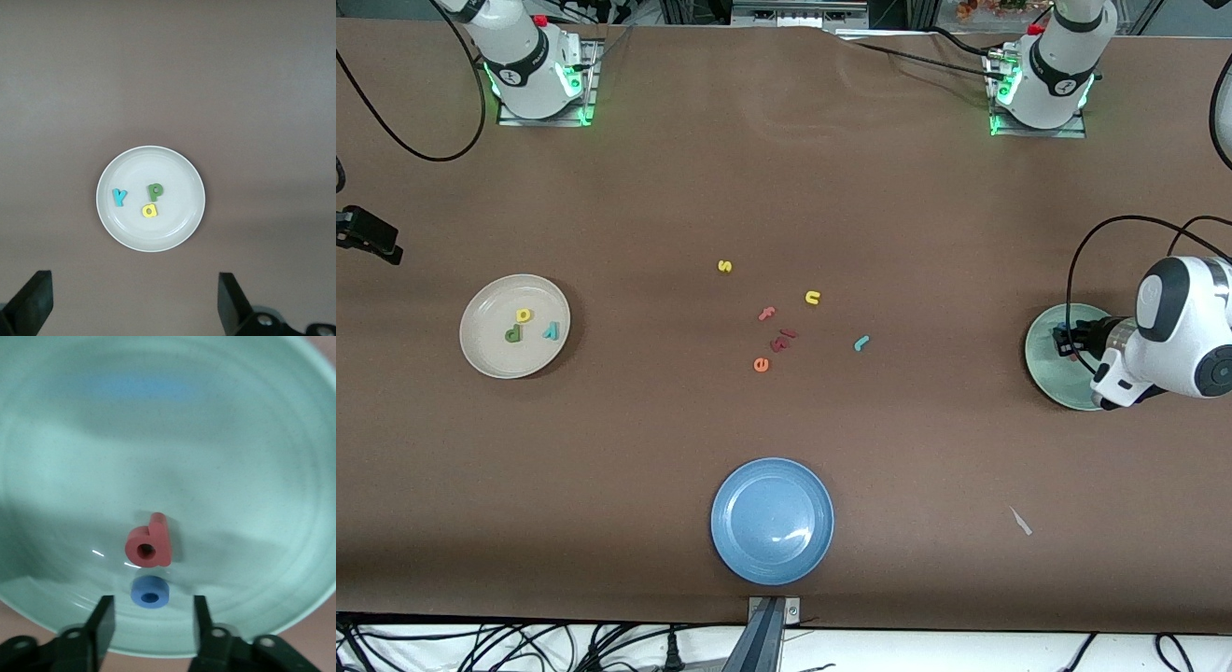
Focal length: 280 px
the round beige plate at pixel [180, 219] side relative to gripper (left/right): right
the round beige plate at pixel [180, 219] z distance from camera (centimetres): 53.2
